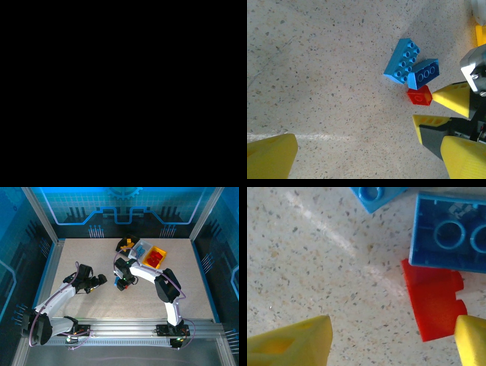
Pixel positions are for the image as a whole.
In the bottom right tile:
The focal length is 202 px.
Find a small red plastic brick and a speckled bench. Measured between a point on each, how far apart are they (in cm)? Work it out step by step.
Small red plastic brick: at (436, 302), depth: about 9.1 cm
Speckled bench: at (287, 253), depth: about 12.8 cm
Offset across the image: about 8.9 cm
Depth offset = 12.8 - 9.1 = 3.7 cm
Straight-line distance = sqrt(offset across the image^2 + depth offset^2) = sqrt(8.9^2 + 3.7^2) = 9.6 cm
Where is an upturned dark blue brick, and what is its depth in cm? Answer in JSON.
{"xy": [482, 235], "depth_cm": 9.1}
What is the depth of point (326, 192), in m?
0.110
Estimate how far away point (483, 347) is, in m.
0.067
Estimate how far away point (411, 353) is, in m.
0.144
